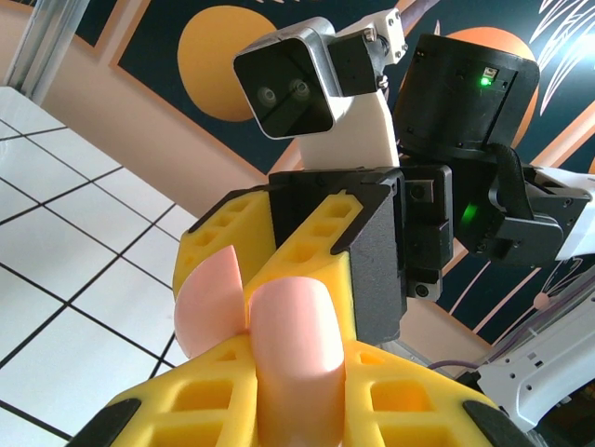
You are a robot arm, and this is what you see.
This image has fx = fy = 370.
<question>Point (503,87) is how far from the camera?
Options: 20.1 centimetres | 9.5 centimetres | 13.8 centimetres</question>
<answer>20.1 centimetres</answer>
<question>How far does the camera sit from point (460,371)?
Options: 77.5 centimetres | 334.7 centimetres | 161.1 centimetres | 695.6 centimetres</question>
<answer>77.5 centimetres</answer>
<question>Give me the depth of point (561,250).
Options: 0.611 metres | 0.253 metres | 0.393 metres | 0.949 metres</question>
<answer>0.253 metres</answer>
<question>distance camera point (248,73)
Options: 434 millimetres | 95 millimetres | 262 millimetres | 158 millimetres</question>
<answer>158 millimetres</answer>
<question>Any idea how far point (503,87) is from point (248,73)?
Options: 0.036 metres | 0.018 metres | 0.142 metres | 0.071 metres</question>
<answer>0.142 metres</answer>
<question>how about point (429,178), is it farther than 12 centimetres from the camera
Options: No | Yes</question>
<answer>Yes</answer>
